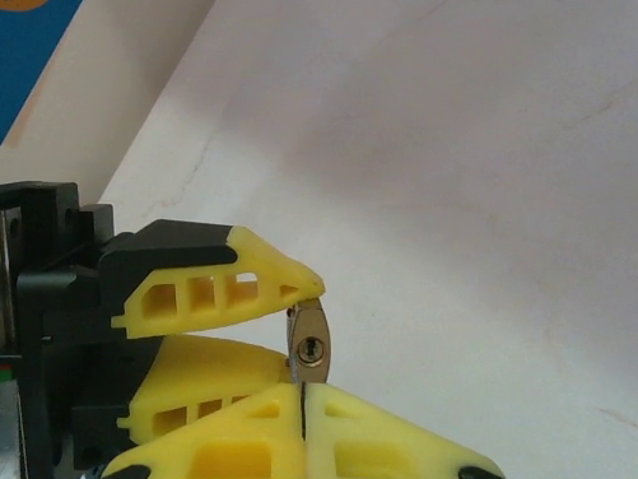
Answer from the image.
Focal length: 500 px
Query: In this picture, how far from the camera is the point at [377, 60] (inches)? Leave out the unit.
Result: 15.4
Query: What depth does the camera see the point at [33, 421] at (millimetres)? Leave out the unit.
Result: 133
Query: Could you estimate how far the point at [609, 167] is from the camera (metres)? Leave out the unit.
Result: 0.248
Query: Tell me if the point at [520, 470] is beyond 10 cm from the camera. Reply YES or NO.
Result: YES
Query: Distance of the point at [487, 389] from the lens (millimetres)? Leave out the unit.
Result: 248
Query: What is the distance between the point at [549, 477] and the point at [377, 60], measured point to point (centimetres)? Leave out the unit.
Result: 30.2
